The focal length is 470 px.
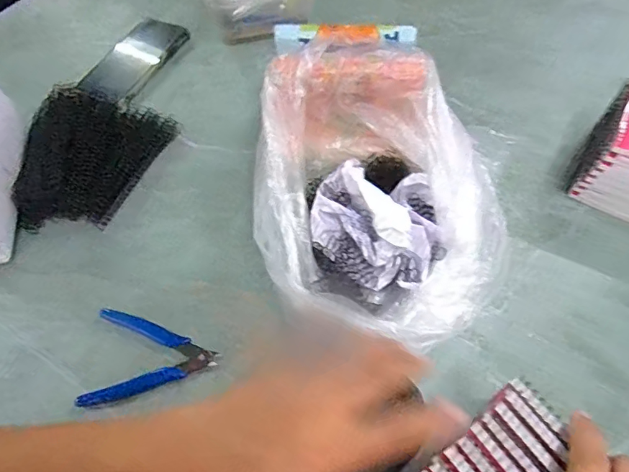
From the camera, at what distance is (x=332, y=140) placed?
0.510 metres

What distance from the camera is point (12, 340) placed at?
458mm

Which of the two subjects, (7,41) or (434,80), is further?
(7,41)

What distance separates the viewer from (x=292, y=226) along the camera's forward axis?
422mm

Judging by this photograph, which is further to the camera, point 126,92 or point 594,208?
point 126,92

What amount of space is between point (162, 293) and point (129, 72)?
342 millimetres

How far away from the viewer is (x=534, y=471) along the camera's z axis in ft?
0.914

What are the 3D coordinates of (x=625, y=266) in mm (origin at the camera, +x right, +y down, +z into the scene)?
(308, 30, 464)

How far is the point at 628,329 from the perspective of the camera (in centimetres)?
42.8

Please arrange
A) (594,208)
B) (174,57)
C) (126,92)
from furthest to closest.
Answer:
(174,57), (126,92), (594,208)

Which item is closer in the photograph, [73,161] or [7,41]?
[73,161]

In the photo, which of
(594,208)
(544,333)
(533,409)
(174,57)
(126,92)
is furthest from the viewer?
(174,57)

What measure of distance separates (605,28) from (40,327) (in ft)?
2.727

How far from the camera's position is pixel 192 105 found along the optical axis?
2.067 ft

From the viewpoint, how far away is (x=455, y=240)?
40.5 centimetres

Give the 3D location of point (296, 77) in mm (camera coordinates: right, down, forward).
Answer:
(-17, -154, 454)

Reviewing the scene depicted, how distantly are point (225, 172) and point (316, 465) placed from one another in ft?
1.212

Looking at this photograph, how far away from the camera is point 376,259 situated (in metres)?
0.429

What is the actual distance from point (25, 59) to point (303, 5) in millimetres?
459

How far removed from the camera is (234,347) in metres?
0.425

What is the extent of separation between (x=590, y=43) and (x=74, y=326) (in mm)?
750

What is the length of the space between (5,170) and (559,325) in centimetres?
56.6

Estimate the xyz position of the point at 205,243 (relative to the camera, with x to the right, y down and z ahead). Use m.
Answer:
(-0.115, 0.008, 0.494)
